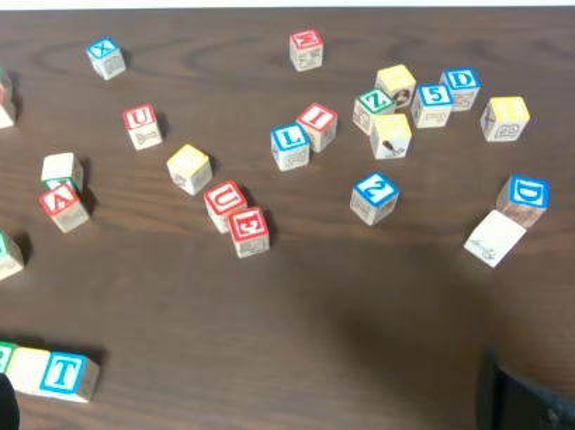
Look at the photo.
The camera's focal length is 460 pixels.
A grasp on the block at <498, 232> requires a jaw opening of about 3.0cm.
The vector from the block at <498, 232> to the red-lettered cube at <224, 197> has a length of 23.3cm.
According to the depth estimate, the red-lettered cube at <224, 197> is 41.3cm from the camera.
